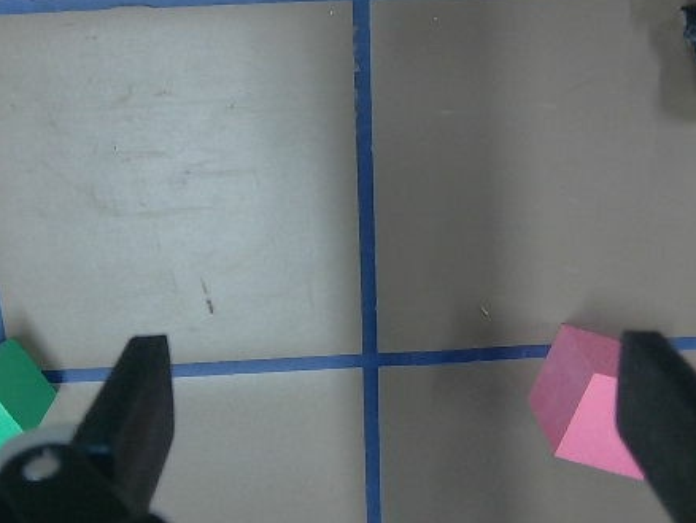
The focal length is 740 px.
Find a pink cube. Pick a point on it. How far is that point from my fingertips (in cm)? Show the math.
Where the fingertips would meet: at (393, 348), depth ≈ 15.9 cm
Pink cube: at (572, 399), depth ≈ 44.5 cm
Forward = object depth - fingertip depth = 44.5 - 15.9 = 28.6 cm
Right of the fingertips ≈ 12.8 cm
Down from the fingertips ≈ 10.0 cm
Total distance = sqrt(forward^2 + right^2 + down^2) = sqrt(28.6^2 + 12.8^2 + 10.0^2) = 32.9 cm
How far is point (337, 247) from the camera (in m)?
0.47
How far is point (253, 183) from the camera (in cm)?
45.5
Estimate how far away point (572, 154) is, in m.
0.46
